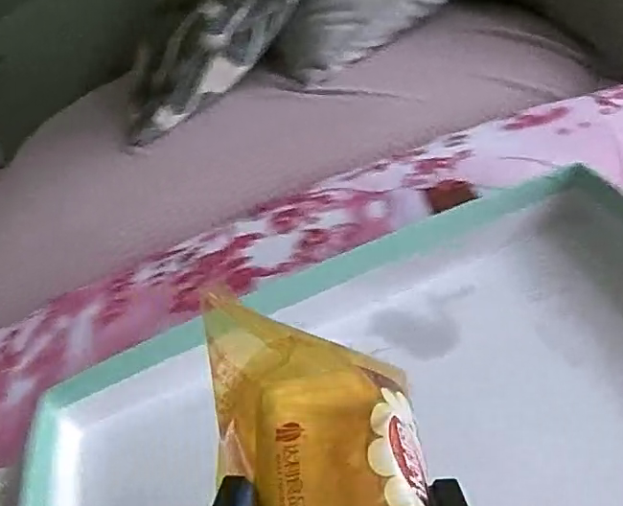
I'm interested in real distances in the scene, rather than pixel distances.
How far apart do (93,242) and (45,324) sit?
91mm

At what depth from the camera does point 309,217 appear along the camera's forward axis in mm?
356

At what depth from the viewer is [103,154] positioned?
0.550 meters

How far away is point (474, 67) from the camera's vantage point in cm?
45.2

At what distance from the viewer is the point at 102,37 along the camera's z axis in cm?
86.1

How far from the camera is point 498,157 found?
0.339 metres

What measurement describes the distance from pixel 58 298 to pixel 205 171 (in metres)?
0.148

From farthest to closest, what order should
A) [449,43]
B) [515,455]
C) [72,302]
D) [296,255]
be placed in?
[449,43], [72,302], [296,255], [515,455]

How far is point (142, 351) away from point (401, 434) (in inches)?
7.45

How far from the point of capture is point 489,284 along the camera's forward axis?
266 mm

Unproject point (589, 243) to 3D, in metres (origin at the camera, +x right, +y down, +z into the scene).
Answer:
(0.132, -0.007, 0.259)

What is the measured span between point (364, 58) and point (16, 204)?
1.254 ft

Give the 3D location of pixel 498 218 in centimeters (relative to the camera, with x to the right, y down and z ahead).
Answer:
(8.9, -1.8, 27.3)

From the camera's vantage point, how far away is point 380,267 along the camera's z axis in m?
0.275

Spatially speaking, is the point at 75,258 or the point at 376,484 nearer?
the point at 376,484

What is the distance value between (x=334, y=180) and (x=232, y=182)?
3.44 inches

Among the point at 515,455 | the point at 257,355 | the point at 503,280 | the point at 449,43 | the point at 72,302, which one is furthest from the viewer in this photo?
the point at 449,43

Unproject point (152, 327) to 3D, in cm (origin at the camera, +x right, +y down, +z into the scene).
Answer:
(-9.1, 4.1, 32.7)

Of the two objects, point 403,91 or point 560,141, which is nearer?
point 560,141

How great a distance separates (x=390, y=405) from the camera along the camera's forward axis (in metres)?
0.113

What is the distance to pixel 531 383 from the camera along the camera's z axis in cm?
21.6

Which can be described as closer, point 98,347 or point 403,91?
point 98,347
